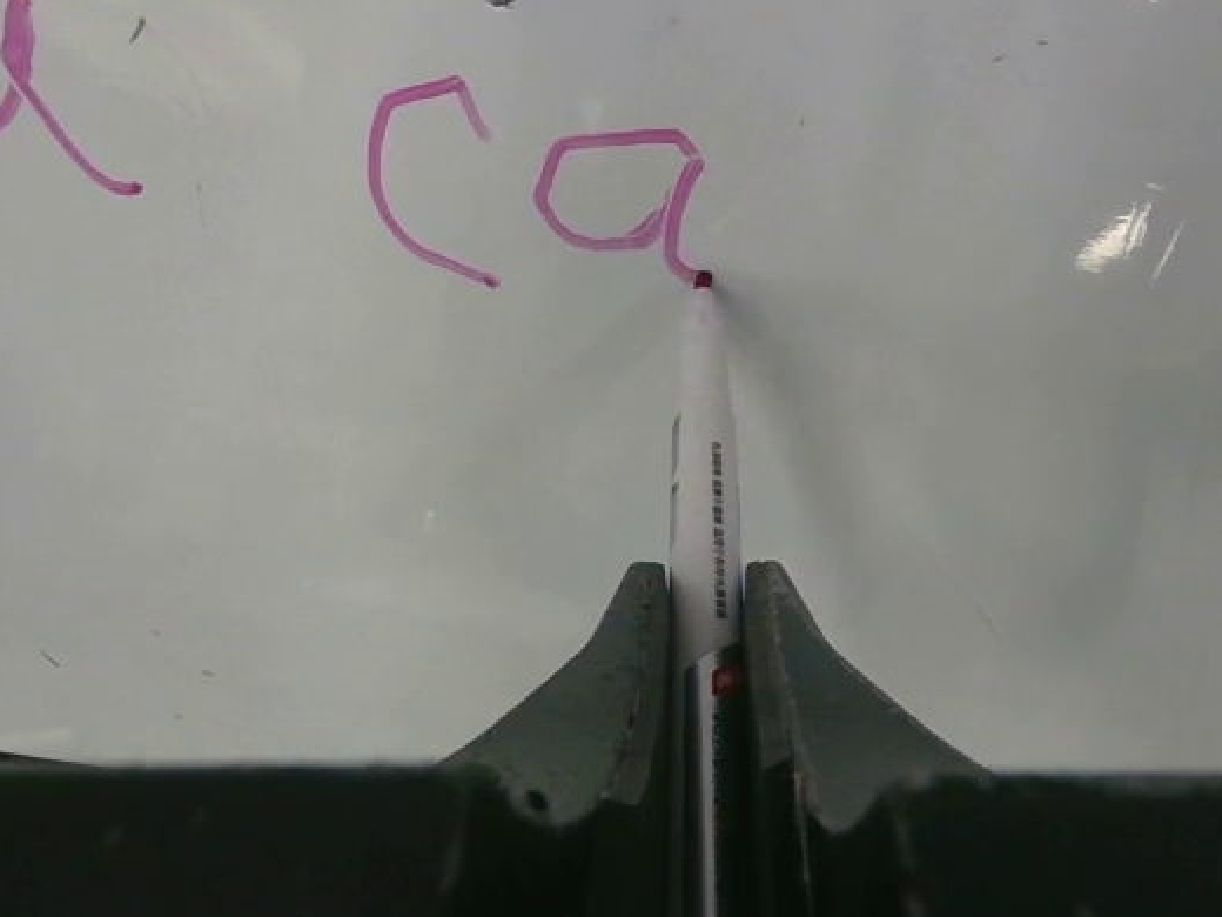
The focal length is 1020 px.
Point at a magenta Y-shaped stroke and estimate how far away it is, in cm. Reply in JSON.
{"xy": [663, 222], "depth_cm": 18.1}
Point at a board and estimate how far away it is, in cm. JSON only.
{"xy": [1194, 203], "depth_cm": 16.7}
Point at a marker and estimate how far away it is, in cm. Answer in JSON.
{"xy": [703, 563], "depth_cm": 12.9}
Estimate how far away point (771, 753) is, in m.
0.081
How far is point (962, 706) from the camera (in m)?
0.256
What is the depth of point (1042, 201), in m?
0.170
